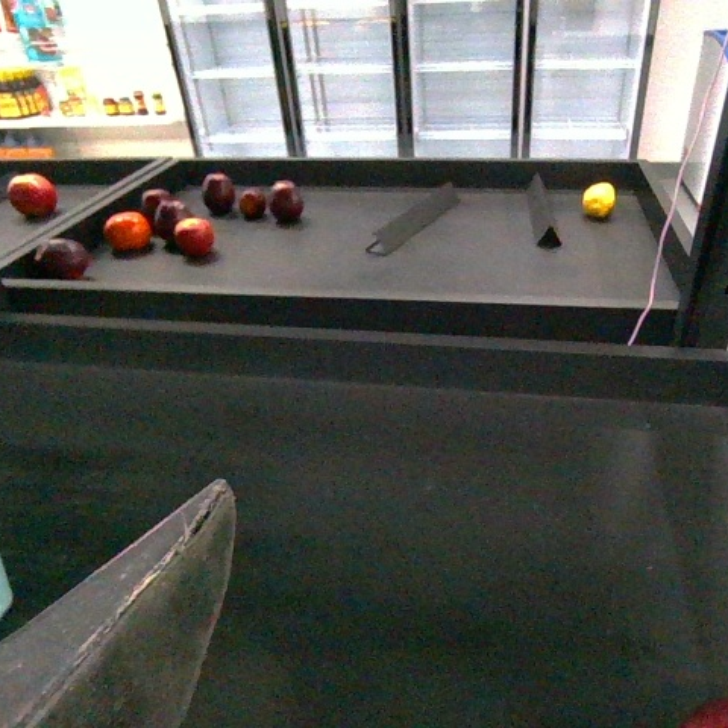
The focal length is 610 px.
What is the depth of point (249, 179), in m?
1.56
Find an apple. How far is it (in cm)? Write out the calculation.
Pixel: (32, 196)
Opposite edges: (32, 173), (32, 217)
Apparent span = 217 - 173 = 44 px
Actual span ≈ 10.3 cm
Depth = focal length × actual span / apparent span = 610 × 10.3 / 44 = 142.8 cm
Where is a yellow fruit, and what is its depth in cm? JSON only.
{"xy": [599, 196], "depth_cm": 130.6}
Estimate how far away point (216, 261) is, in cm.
116.6
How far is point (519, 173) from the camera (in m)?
1.49
